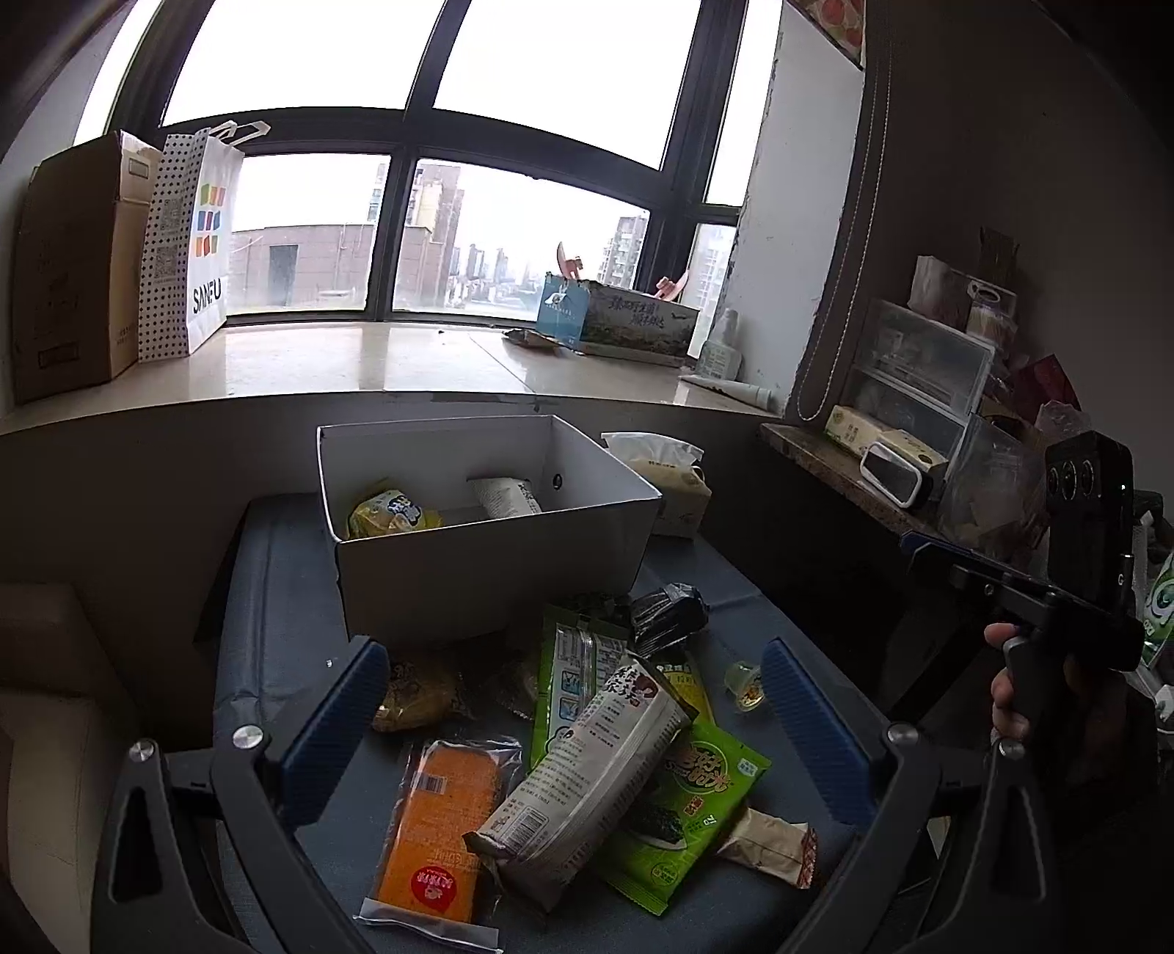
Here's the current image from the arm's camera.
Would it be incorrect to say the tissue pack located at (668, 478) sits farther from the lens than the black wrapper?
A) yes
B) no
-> B)
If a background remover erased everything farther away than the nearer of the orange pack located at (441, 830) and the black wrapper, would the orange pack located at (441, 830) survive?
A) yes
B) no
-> A)
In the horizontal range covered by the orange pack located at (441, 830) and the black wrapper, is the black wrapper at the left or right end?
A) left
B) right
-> B)
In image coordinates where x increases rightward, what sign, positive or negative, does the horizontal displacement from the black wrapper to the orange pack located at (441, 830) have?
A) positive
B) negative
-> B)
